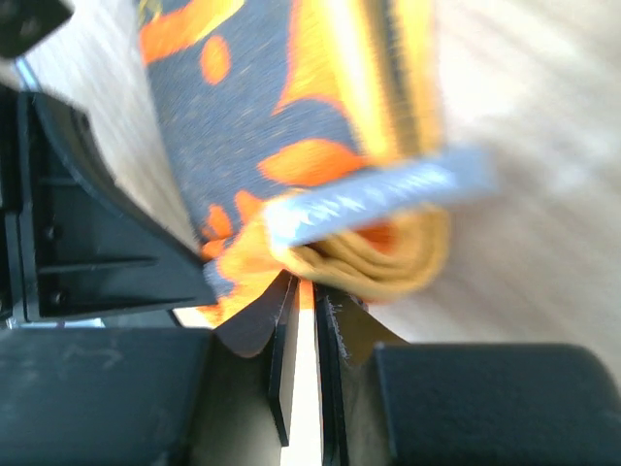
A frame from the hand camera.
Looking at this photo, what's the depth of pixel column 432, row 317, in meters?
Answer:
approximately 0.136 m
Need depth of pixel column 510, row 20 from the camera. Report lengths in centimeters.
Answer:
approximately 10.5 cm
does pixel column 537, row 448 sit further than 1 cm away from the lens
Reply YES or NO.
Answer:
YES
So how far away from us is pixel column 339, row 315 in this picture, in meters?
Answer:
approximately 0.096 m
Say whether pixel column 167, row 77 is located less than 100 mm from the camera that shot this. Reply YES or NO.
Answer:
NO
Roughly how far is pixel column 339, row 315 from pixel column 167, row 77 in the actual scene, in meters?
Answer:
approximately 0.177 m
